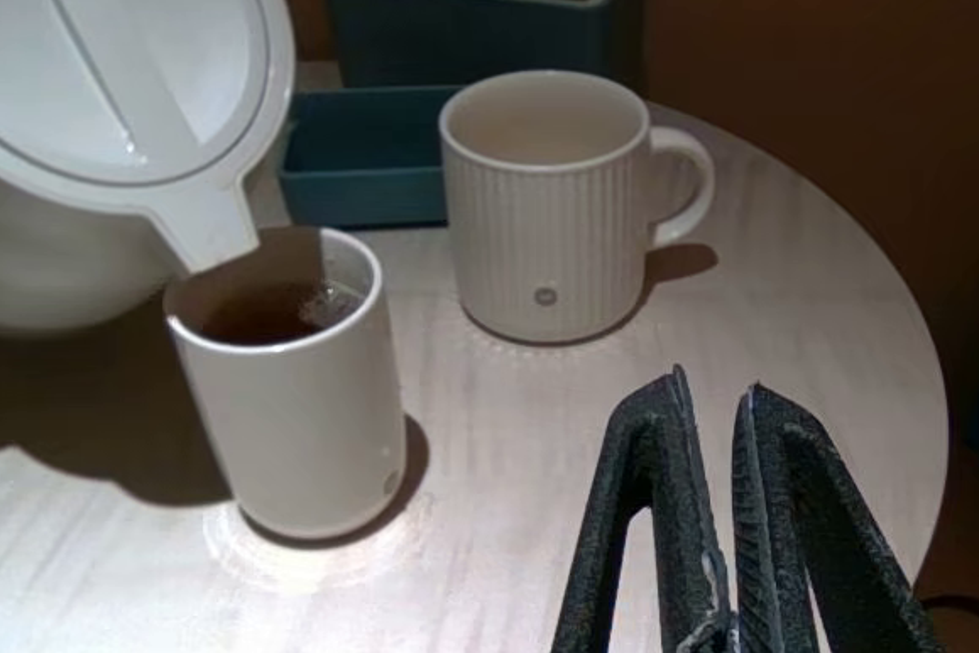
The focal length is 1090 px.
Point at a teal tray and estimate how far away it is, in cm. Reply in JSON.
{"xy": [367, 151], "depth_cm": 59.0}
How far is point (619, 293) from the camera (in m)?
0.49
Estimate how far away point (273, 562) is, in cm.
40.8
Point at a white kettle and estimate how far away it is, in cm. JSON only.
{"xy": [44, 100], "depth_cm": 28.6}
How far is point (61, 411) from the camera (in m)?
0.47
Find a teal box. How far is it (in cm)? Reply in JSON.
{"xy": [475, 12], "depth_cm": 58.3}
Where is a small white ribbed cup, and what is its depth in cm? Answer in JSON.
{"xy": [546, 234], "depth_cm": 45.3}
